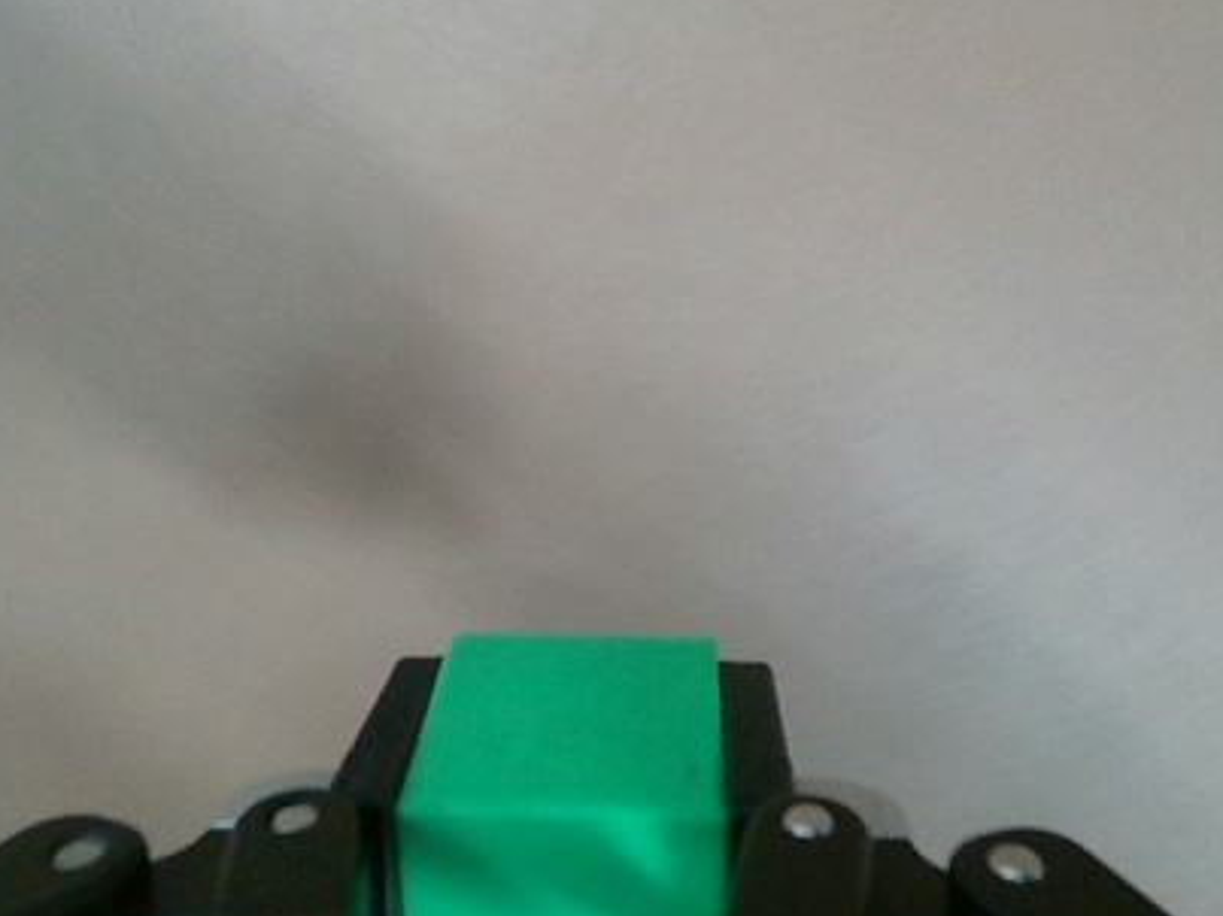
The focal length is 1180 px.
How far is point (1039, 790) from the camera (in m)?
0.25
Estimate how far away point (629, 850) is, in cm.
12.2
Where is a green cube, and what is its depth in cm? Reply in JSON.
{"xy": [562, 820], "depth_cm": 12.1}
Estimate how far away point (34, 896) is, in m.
0.10
